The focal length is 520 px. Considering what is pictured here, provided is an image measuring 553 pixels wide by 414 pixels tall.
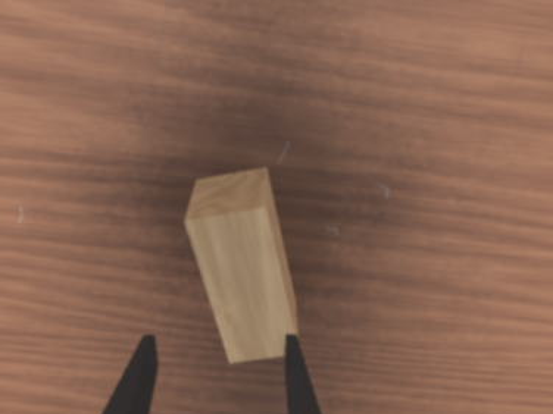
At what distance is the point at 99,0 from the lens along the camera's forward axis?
151 millimetres

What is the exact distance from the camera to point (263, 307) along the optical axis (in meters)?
0.168

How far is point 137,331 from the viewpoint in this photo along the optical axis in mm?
210

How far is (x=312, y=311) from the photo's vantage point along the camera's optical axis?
0.206 metres

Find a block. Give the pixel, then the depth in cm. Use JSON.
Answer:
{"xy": [243, 263], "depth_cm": 16.0}

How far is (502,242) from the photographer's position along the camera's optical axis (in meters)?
0.192

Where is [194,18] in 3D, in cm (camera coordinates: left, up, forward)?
(2.4, 5.6, 15.4)

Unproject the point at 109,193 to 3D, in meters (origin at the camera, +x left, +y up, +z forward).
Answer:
(0.059, 0.005, 0.180)

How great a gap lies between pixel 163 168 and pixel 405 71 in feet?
0.277

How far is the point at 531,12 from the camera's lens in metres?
0.154

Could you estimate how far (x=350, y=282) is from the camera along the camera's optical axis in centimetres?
19.9

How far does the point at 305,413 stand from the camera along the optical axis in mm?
108
